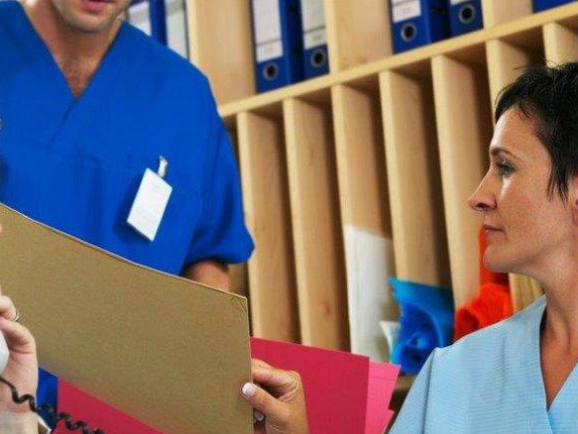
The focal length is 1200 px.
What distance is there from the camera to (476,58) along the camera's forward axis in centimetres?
250

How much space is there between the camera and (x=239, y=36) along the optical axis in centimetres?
291

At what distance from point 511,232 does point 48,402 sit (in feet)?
2.28

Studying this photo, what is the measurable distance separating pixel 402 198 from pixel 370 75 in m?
0.28

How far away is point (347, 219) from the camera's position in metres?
2.59

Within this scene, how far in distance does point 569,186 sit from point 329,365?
401mm

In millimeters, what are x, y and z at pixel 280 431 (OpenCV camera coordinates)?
(-10, 258, 1442)

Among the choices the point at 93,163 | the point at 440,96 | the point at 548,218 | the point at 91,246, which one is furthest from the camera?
the point at 440,96

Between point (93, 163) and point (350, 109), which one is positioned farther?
point (350, 109)

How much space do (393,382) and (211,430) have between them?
489mm

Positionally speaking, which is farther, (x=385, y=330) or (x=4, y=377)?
(x=385, y=330)

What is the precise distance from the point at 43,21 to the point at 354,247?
2.97 ft

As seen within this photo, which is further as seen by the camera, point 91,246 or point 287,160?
point 287,160

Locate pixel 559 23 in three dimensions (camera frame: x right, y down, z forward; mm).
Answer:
(521, -372, 2295)

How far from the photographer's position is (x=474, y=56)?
249 centimetres

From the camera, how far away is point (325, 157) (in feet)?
9.17

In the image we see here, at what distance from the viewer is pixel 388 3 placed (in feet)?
8.68

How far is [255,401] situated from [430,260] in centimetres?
130

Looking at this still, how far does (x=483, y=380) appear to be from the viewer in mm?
1594

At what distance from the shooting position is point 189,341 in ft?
4.00

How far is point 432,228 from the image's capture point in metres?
2.60

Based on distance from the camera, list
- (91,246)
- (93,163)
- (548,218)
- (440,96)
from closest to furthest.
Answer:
(91,246) → (548,218) → (93,163) → (440,96)

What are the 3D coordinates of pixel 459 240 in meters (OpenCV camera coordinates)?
(0.34, 0.05, 2.42)
